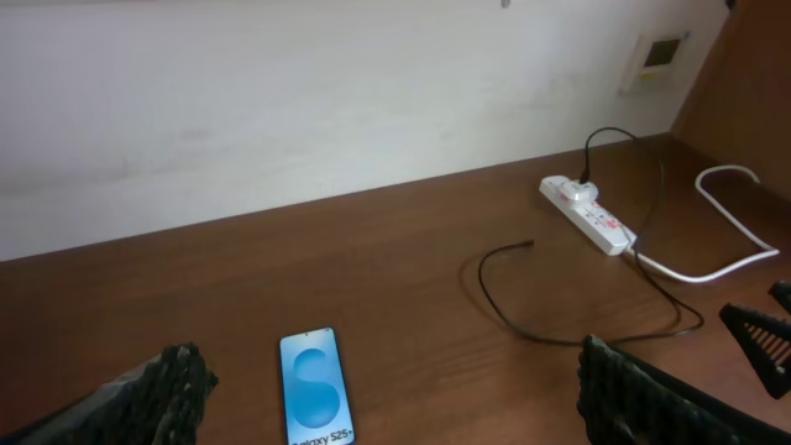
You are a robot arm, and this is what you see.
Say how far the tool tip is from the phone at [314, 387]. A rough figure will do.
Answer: Approximately 44cm.
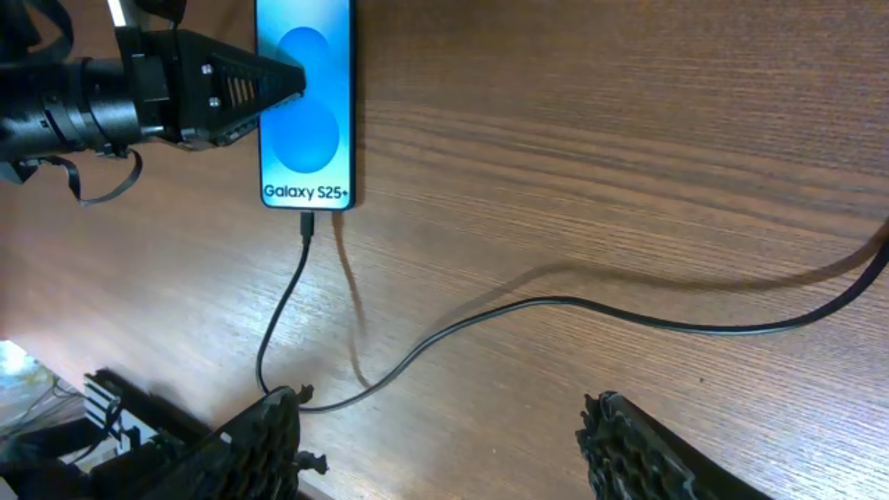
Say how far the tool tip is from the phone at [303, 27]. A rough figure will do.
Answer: Approximately 33cm.
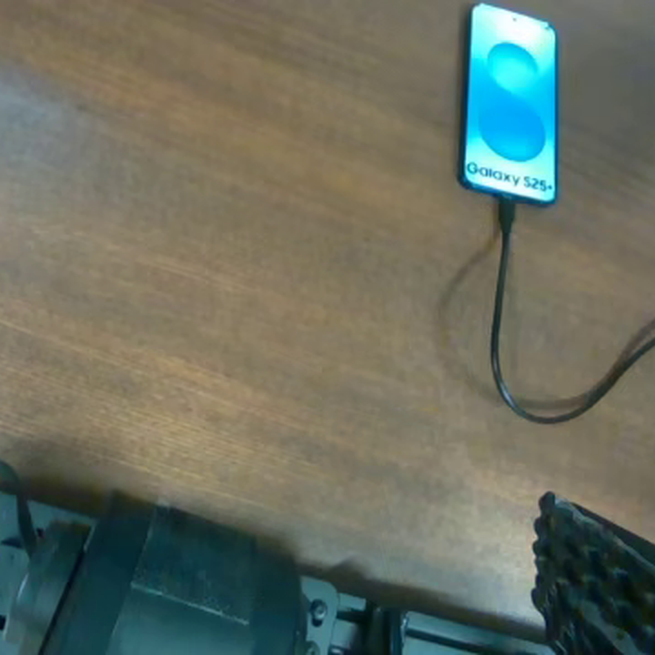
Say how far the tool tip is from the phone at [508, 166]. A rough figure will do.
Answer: Approximately 40cm.
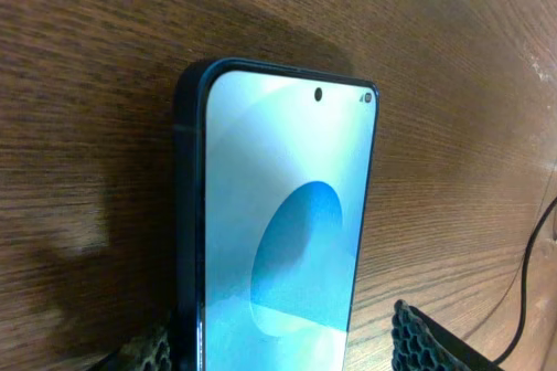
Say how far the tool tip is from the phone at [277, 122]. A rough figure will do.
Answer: Approximately 5cm.
